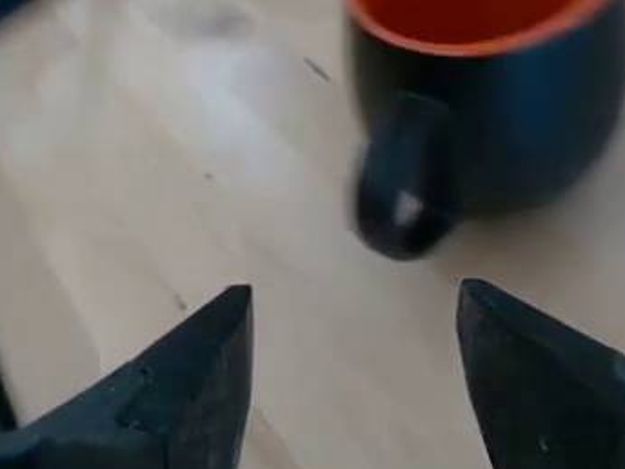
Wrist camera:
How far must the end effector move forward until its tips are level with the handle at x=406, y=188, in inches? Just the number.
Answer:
3.1
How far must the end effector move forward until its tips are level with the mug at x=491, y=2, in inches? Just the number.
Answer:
6.2
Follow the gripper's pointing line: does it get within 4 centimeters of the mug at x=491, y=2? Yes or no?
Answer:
No
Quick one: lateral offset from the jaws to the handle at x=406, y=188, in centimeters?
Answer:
right: 2.2
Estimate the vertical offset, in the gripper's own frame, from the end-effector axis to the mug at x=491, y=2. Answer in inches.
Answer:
up: 2.0
